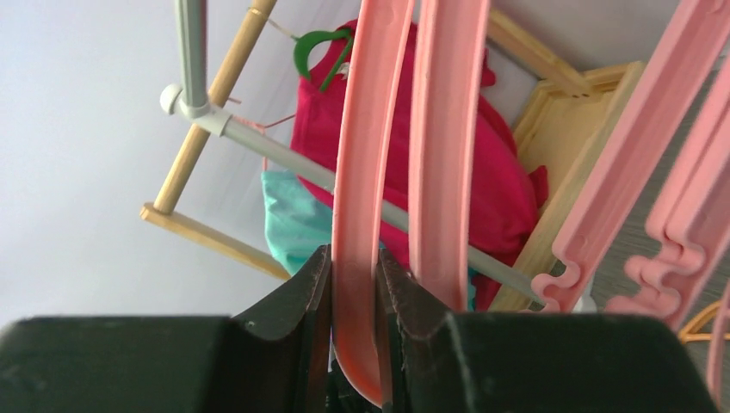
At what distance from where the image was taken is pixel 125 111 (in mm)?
628

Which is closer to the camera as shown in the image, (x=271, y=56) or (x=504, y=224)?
(x=504, y=224)

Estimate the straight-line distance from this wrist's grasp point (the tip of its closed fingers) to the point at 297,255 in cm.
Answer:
26.6

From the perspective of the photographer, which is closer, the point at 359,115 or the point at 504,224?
the point at 359,115

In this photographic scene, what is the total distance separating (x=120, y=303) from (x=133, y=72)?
41.6 centimetres

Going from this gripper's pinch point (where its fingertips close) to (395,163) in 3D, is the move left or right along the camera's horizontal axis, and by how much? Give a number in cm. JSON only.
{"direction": "right", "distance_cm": 5.3}

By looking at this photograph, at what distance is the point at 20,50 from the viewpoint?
1.901 feet

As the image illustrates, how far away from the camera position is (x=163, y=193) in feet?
1.80

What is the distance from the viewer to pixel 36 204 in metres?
0.63

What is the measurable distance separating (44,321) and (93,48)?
2.455 ft

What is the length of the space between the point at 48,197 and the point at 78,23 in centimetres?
29.2

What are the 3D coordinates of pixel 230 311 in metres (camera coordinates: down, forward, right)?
(0.197, 0.733, -0.257)

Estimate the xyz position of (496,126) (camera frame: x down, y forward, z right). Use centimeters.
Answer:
(-15.4, 67.2, 24.6)

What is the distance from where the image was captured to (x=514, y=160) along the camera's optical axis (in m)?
0.63

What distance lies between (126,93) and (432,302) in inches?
27.96

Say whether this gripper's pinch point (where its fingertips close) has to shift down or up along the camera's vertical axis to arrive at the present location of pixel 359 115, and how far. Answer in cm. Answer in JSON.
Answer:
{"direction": "up", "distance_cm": 4.7}

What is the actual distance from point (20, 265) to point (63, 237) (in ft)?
0.28

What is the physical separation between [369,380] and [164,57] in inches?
26.73

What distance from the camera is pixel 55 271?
65.6 centimetres

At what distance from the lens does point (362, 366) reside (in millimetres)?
126

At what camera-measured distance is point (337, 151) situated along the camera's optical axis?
49.6cm

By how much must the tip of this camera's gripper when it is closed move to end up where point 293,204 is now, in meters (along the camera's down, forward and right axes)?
(-0.026, 0.309, -0.079)

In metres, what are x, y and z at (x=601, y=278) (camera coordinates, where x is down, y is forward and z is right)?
(0.090, 0.492, 0.321)

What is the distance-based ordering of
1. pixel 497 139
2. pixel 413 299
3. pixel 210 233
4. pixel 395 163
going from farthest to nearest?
pixel 497 139, pixel 210 233, pixel 395 163, pixel 413 299

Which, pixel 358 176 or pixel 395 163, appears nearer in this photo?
pixel 358 176

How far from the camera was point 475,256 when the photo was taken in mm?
438

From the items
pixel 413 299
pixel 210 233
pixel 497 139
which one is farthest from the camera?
pixel 497 139
